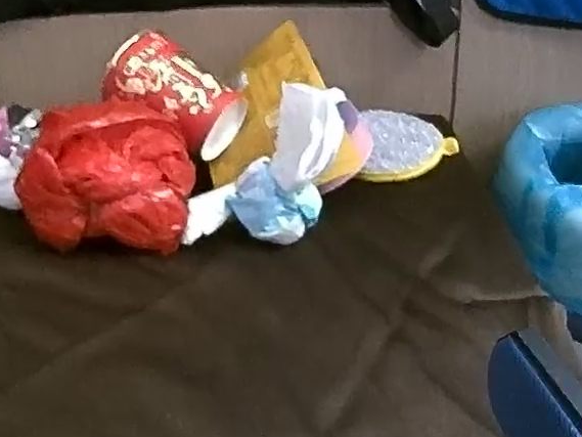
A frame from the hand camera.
Operator: If someone looked at this image through the back of the sheet, on which side of the round yellow-rimmed scrubber would they see the red paper cup, right or left?
Robot: Right
Operator: Drawing a vertical line through the red paper cup, how many of the round yellow-rimmed scrubber and the red paper cup lie strictly to its left in the picture: one or none?
Robot: None
Operator: If a banner gradually covered the image from the top down, which of the red paper cup or the round yellow-rimmed scrubber would be hidden first?
Robot: The red paper cup
